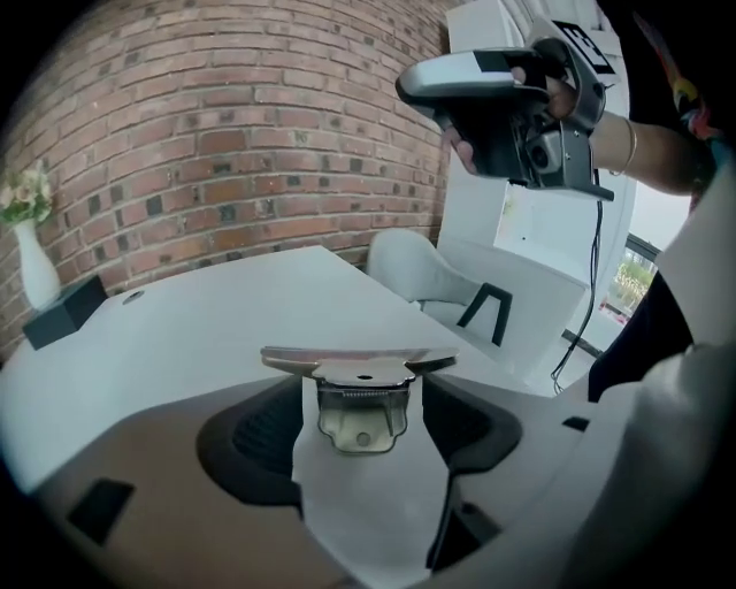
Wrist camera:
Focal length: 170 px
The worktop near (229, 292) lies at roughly 25.7 centimetres from the camera.
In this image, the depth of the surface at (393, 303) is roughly 25.0 centimetres.
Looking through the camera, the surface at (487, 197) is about 52.8 centimetres away.
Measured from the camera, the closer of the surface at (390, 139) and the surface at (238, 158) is the surface at (238, 158).
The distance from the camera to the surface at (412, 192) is 64.7 centimetres.
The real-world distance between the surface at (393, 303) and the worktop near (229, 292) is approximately 27.8 centimetres.
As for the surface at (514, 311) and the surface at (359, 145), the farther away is the surface at (514, 311).
